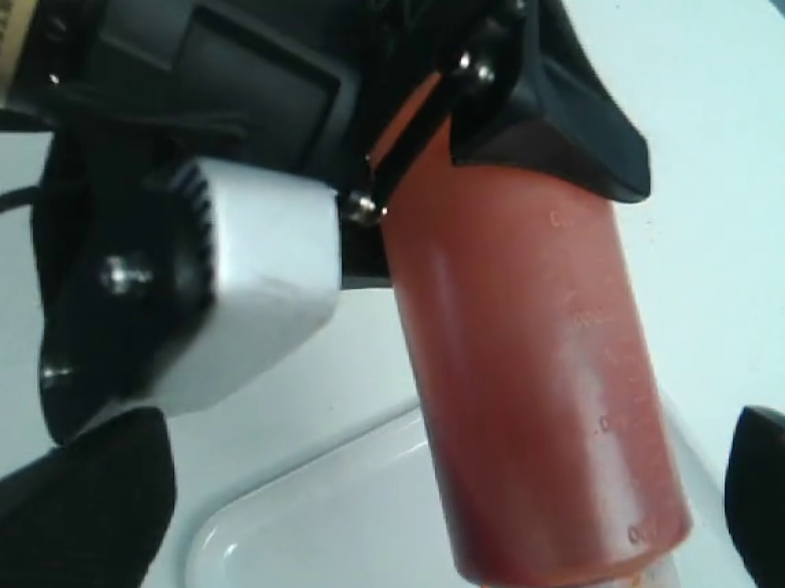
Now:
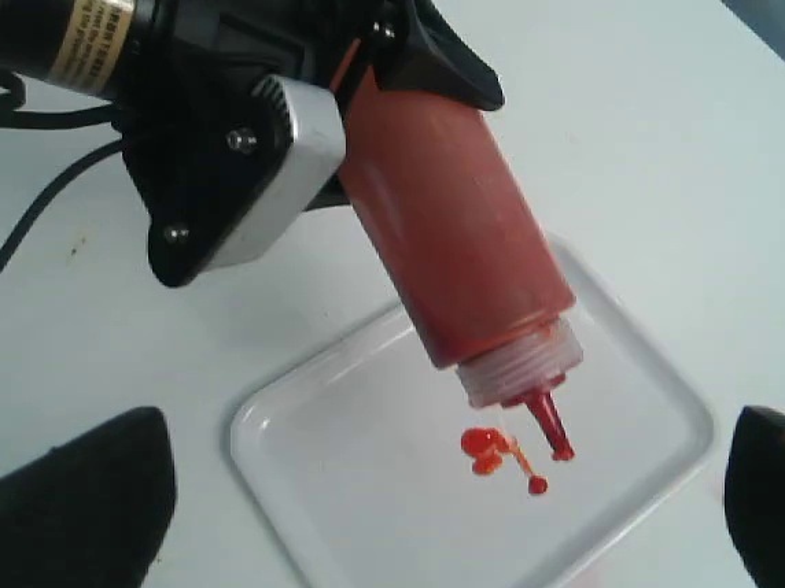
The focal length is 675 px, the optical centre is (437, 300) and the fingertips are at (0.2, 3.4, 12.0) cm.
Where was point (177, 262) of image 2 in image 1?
[67, 406]
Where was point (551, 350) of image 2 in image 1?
out of view
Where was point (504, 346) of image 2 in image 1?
out of view
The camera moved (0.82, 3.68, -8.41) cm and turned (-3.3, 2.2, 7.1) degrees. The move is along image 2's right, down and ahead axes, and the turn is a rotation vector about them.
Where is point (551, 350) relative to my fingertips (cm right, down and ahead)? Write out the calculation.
Same point in image 1: out of view, so can't triangulate
Depth ≈ 22.8 cm
Right of the camera = (x - centre x) · depth / focal length = (551 - 437) · 22.8 / 675 = 3.9 cm
Down from the camera = (y - centre y) · depth / focal length = (350 - 300) · 22.8 / 675 = 1.7 cm
Offset = (right, down, depth) - fingertips = (3.9, 1.7, 22.8) - (0.2, 3.4, 12.0) = (3.7, -1.7, 10.8) cm
If I closed now, would that point be between the fingertips? no
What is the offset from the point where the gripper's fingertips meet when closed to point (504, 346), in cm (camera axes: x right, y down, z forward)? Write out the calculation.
Same point in image 1: out of view, so can't triangulate
Depth ≈ 22.8 cm
Right of the camera = (x - centre x) · depth / focal length = (504 - 437) · 22.8 / 675 = 2.3 cm
Down from the camera = (y - centre y) · depth / focal length = (346 - 300) · 22.8 / 675 = 1.6 cm
Offset = (right, down, depth) - fingertips = (2.3, 1.6, 22.8) - (0.2, 3.4, 12.0) = (2.1, -1.8, 10.8) cm
If I closed now, would that point be between the fingertips? no
